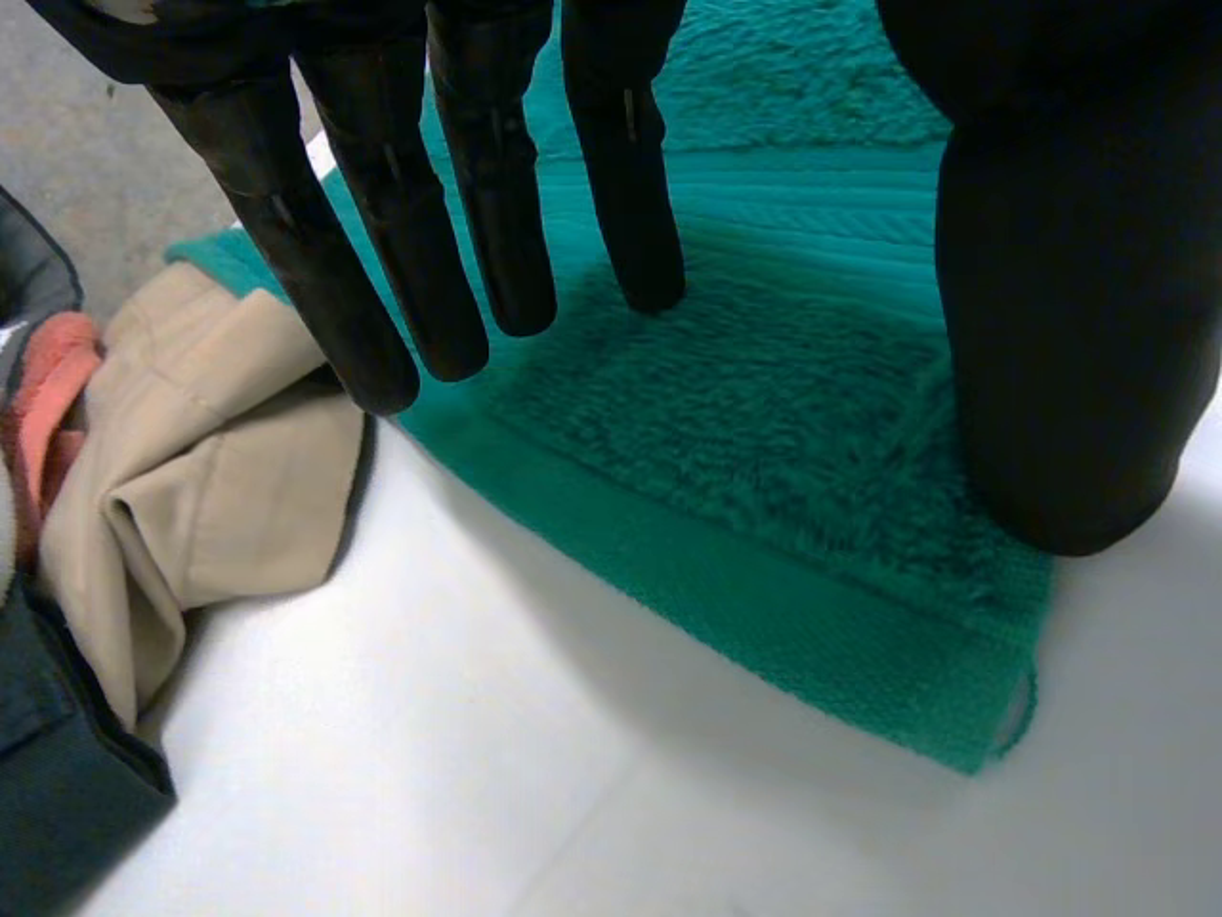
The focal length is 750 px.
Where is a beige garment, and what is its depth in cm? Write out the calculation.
Location: (205, 491)
Edge pixels: (133, 726), (266, 293)
Span in the image = sqrt((266 - 133)^2 + (726 - 293)^2) = 453 px
Physical span: about 11.4 cm
Depth = focal length * physical span / span in the image = 750 * 11.4 / 453 = 18.9 cm
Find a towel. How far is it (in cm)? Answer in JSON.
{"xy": [739, 453], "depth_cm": 13.5}
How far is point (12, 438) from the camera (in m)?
0.218
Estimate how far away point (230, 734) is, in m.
0.173
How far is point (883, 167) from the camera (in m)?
0.160
